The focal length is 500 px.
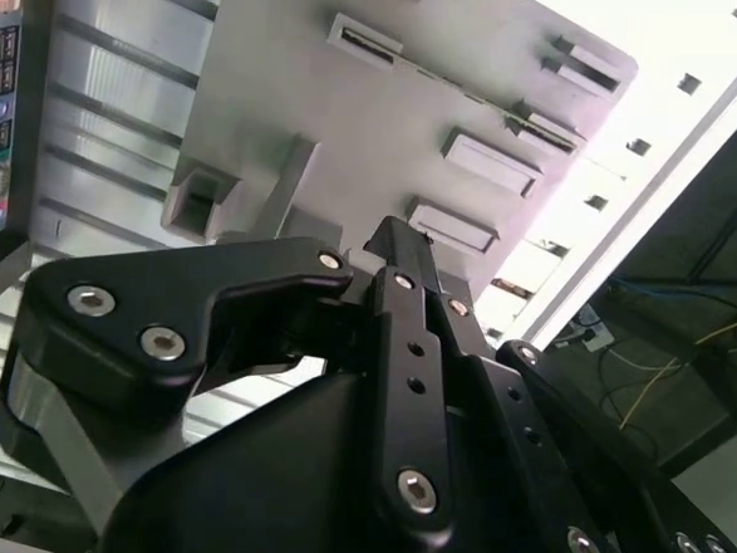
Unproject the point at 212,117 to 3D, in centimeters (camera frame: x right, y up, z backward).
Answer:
(-9.1, 9.3, -28.9)

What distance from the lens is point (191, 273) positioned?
90mm

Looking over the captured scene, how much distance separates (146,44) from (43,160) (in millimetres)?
100

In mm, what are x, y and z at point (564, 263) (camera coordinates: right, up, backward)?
(134, 9, -341)

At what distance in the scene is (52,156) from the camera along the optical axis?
310mm

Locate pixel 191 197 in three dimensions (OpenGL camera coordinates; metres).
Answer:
(-0.107, 0.048, -0.299)

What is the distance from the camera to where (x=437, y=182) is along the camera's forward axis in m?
0.304

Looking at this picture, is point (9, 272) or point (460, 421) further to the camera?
point (9, 272)

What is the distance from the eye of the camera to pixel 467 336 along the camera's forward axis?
119 millimetres

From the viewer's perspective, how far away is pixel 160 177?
0.317 m

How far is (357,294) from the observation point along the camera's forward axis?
0.123 metres

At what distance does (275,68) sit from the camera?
273mm

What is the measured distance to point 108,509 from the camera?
0.210 ft

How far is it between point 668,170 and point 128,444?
1.092ft

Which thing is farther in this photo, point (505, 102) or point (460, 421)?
point (505, 102)

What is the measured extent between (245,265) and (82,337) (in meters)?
0.037

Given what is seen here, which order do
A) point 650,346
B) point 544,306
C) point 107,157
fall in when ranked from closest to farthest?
1. point 107,157
2. point 544,306
3. point 650,346

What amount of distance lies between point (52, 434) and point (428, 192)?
0.855ft

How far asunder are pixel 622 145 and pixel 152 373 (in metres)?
0.306

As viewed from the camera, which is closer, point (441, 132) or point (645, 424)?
point (441, 132)

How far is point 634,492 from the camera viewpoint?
0.297 ft

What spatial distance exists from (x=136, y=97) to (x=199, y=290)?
253 millimetres

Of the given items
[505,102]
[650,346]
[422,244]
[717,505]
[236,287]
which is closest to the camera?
[236,287]
